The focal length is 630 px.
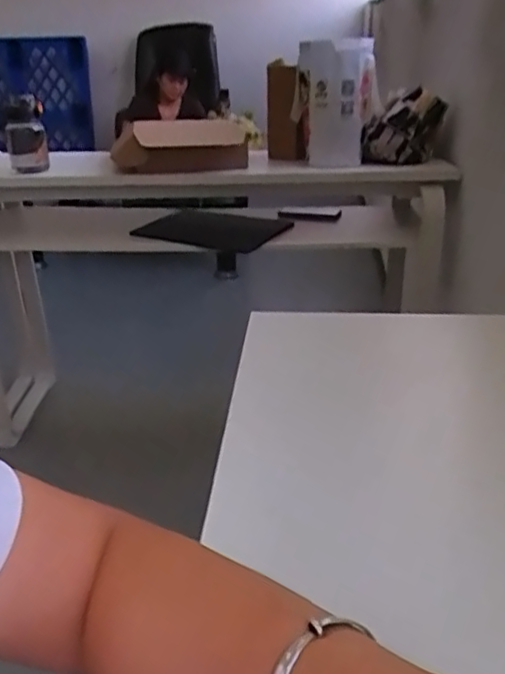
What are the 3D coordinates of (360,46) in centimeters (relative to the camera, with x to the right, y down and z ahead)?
(22.6, -60.8, 129.5)

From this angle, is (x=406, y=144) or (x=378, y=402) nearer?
(x=378, y=402)

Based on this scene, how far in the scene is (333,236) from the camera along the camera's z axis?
1.512 m

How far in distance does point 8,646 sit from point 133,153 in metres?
1.213

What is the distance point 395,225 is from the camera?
58.71 inches

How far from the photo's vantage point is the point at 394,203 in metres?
1.588

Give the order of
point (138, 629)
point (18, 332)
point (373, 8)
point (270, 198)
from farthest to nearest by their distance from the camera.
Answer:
point (373, 8), point (18, 332), point (270, 198), point (138, 629)

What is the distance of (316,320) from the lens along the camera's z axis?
0.735 meters

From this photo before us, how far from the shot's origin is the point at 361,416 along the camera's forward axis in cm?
74.0

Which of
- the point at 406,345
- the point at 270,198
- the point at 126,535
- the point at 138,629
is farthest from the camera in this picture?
the point at 270,198

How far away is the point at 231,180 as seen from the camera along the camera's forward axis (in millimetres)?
1466

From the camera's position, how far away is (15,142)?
1.386 metres

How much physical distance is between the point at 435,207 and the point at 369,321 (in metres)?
0.710

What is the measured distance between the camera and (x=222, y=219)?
1665 millimetres

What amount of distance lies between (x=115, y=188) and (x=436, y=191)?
2.338 ft

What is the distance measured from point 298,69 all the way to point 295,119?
4.32 inches

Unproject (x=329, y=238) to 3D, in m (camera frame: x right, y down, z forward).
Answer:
(0.187, -0.239, 1.514)

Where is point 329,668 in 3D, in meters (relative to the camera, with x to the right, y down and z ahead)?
(0.030, 0.127, 0.246)

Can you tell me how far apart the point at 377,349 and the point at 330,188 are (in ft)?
2.712

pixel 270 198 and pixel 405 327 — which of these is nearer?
pixel 405 327

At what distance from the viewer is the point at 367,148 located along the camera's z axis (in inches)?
56.10

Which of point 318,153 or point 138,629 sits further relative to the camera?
point 318,153

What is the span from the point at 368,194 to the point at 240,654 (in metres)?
1.329
